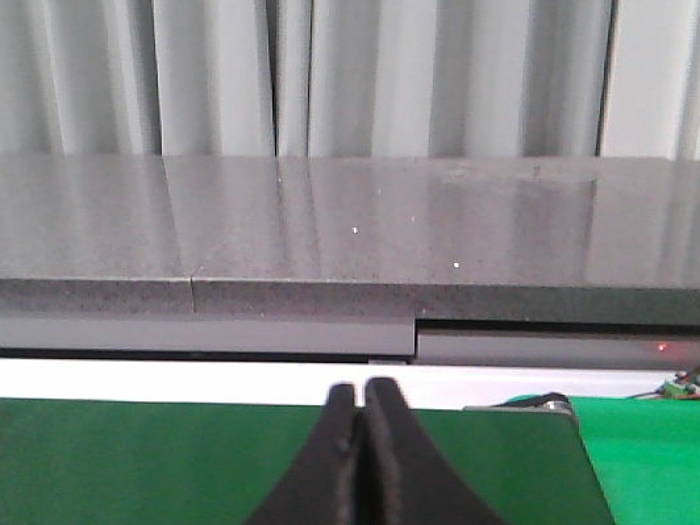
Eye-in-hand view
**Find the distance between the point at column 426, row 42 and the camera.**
1082 millimeters

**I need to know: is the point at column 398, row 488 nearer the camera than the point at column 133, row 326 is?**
yes

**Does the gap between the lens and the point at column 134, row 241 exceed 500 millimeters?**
yes

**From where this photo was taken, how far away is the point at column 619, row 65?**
1092 millimeters

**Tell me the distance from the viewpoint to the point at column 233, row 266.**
672 millimeters

